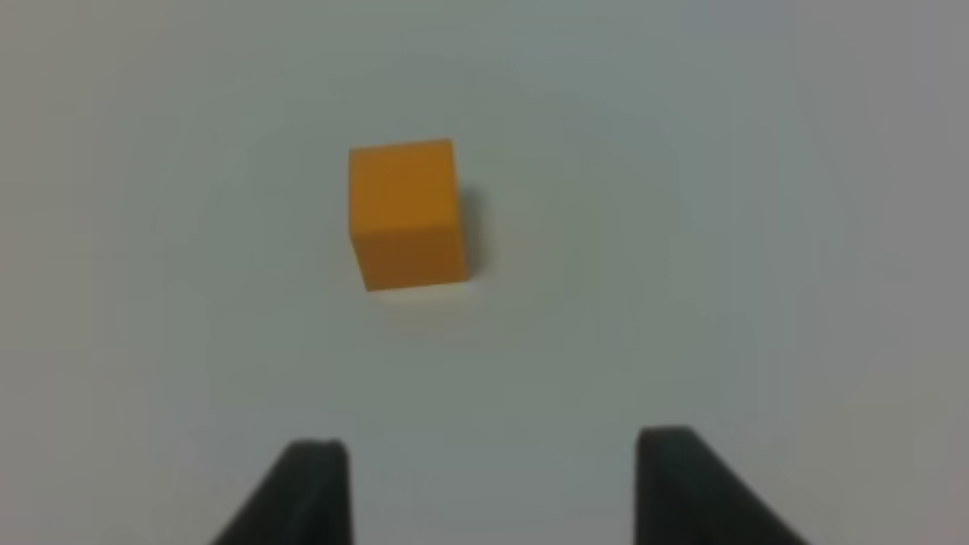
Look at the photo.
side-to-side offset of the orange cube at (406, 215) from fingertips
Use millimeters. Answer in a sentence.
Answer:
To line the gripper up with the orange cube at (406, 215), it needs to move 16 mm left.
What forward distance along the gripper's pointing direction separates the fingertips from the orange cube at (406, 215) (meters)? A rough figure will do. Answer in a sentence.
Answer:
The axial distance from the jaws to the orange cube at (406, 215) is 0.26 m.
